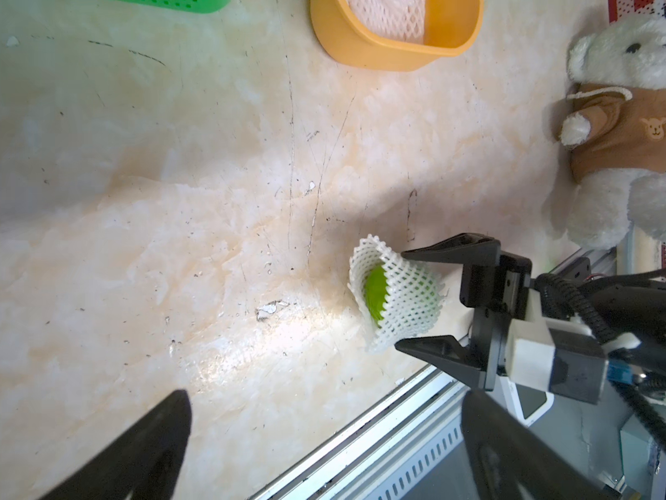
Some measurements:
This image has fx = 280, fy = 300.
How big is the gap between the gripper tips and the custard apple at (376,293) in centimetres?
16.2 cm
